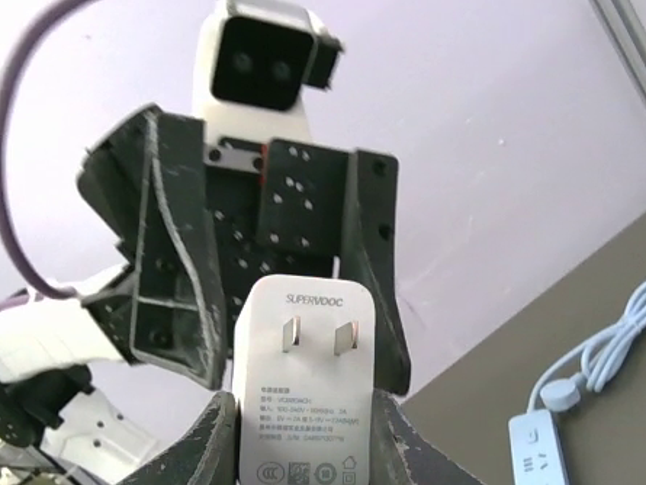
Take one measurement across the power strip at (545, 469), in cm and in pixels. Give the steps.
Actual size ≈ 4.5 cm
Edges: (514, 476), (563, 466)
Apparent size = √((563 − 514)² + (476 − 466)²) = 50 px
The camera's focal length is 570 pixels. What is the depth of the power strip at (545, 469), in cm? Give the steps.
Depth = focal length × actual size ÷ apparent size = 570 × 4.5 ÷ 50 = 51.3 cm
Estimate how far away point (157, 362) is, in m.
0.227
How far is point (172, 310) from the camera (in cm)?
22.9
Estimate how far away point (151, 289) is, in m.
0.229
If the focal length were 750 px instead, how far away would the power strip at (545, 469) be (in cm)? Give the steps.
Depth = focal length × actual size ÷ apparent size = 750 × 4.5 ÷ 50 = 67.5 cm
